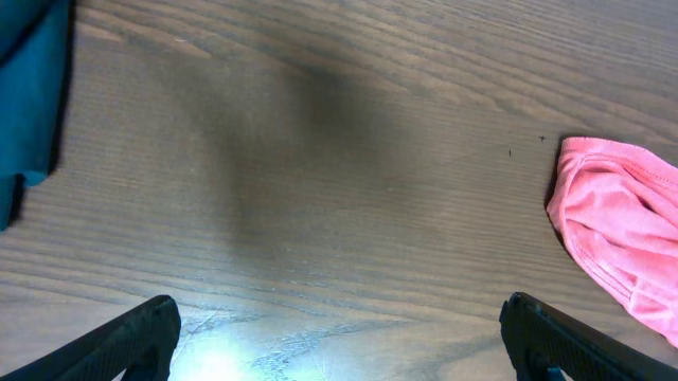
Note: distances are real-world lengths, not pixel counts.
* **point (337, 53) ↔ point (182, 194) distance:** 163 millimetres
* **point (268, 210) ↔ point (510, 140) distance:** 217 millimetres
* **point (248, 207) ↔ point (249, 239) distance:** 23 millimetres
